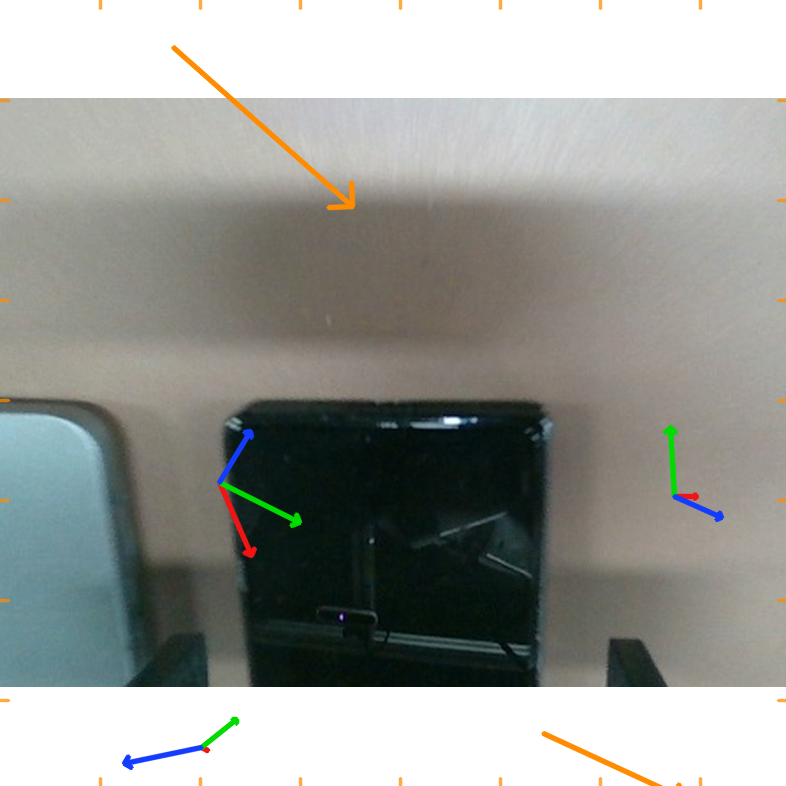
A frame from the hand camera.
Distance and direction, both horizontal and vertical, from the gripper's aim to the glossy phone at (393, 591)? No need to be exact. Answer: left by 0cm; up by 2cm
